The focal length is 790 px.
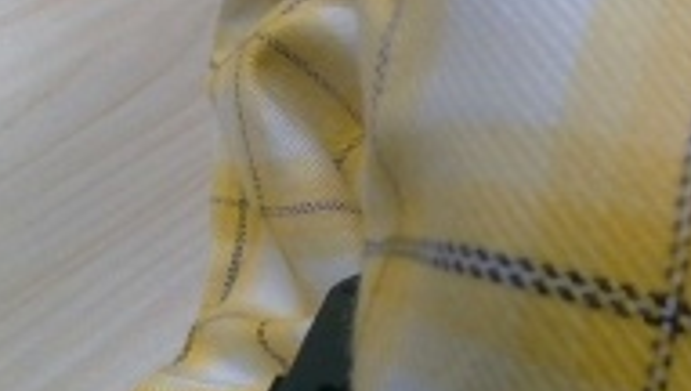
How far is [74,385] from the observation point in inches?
8.60

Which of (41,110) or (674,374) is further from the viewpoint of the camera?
(41,110)

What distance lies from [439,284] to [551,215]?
0.037 ft

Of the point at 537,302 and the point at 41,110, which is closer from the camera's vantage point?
the point at 537,302

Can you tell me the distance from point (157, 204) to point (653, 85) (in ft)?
0.697

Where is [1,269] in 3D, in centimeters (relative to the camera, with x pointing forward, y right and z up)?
(23.6, -9.5, -2.2)

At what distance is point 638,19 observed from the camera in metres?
0.061

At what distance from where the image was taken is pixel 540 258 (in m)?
0.059

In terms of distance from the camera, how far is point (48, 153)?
260mm

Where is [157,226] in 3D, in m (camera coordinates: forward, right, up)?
(0.251, -0.056, -0.010)

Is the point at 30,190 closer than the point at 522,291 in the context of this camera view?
No

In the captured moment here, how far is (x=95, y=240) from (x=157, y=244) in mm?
17

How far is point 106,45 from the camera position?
289 mm

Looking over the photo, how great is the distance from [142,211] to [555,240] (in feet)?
0.684

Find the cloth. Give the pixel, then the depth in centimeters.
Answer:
(638, 208), 5.7 centimeters

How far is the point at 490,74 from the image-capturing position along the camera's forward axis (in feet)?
0.211

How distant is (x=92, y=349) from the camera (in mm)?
225

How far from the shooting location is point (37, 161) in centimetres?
25.8
